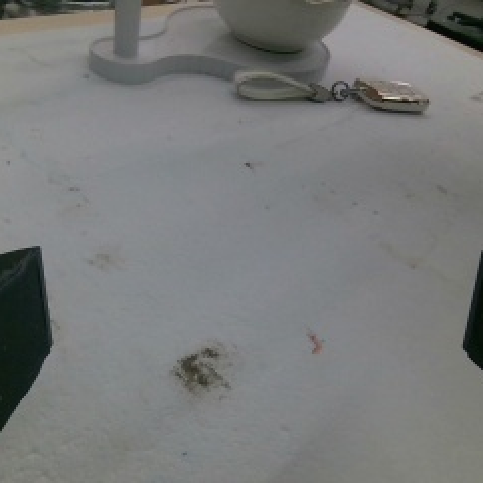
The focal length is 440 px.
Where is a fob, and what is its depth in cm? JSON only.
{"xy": [389, 95], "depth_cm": 39.4}
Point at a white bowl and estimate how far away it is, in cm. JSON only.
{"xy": [276, 25], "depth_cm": 38.1}
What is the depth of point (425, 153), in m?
0.358
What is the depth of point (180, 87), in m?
0.362
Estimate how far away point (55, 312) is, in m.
0.188
